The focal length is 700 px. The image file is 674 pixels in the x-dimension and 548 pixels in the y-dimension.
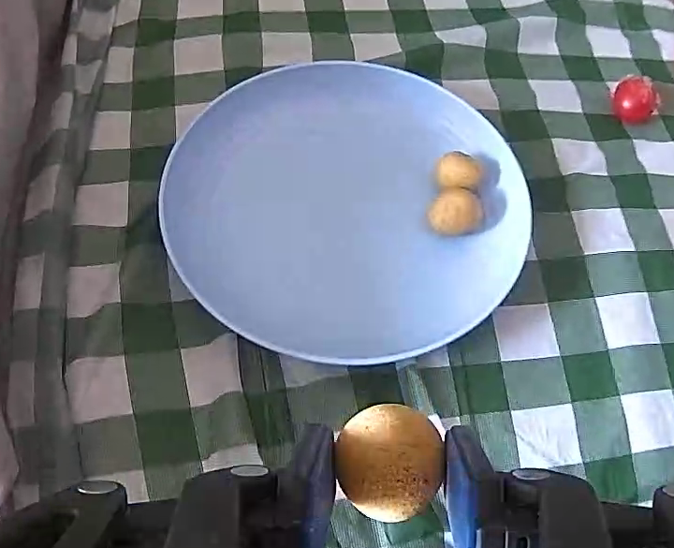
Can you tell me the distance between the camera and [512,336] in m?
0.359

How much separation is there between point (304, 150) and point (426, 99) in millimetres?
81

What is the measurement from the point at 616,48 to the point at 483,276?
0.825 ft

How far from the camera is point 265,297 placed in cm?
35.3

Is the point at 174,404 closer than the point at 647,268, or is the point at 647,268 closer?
the point at 174,404

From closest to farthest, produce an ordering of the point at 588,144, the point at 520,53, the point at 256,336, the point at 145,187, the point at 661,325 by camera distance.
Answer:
the point at 256,336, the point at 661,325, the point at 145,187, the point at 588,144, the point at 520,53

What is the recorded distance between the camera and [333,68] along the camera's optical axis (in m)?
0.415

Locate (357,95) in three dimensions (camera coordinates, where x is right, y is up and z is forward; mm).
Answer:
(11, 109, 417)

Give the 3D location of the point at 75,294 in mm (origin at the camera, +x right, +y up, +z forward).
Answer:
(-136, -11, 345)

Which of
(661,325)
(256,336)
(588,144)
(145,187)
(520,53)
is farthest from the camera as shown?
(520,53)

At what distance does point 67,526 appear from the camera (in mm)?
84

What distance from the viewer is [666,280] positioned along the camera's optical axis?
0.376 meters

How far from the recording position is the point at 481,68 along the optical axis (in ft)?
1.497

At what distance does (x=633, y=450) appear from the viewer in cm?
32.8

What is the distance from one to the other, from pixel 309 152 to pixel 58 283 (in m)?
0.161

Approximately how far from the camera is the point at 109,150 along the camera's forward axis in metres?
0.406

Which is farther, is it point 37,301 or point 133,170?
point 133,170

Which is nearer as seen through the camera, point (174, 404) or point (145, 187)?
point (174, 404)

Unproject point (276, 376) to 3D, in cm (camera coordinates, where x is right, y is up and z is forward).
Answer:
(-3.0, -5.0, 33.7)

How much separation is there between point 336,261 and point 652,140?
0.238 meters

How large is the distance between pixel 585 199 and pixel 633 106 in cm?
8.9

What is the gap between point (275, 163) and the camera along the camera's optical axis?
1.298 ft

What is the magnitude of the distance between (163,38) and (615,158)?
316 mm
